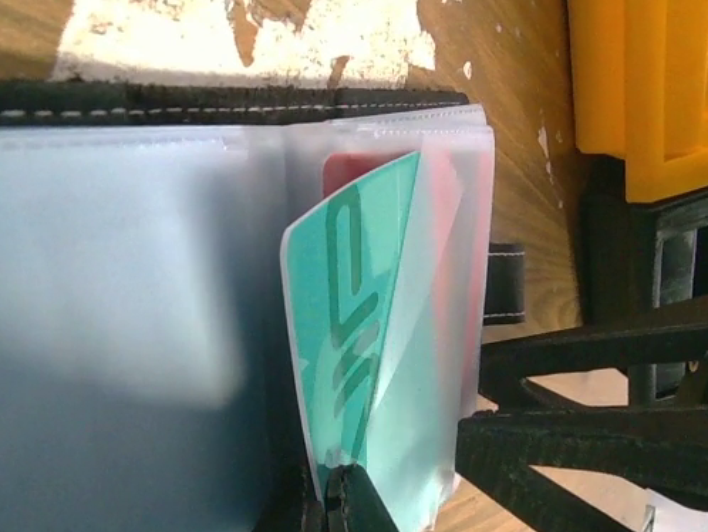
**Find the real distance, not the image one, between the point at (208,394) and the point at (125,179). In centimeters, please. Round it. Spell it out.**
Three centimetres

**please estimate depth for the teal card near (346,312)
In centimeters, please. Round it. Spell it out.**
Nine centimetres

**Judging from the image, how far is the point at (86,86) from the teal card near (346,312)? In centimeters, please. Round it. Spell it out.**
Five centimetres

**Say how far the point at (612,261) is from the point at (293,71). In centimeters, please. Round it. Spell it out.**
Twenty centimetres

